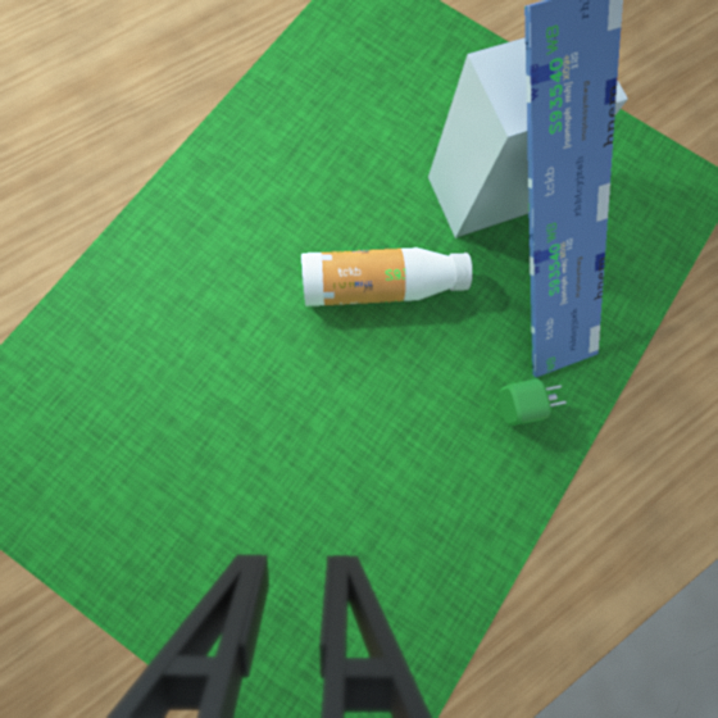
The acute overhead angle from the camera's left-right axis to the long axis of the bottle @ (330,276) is 4 deg.
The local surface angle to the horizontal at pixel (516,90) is 0 deg.
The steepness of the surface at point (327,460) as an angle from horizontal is 0 deg.
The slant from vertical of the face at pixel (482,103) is 1 deg.
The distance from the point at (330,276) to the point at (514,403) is 17 centimetres.
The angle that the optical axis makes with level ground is 77 deg.
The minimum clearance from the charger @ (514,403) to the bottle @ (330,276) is 8 centimetres.
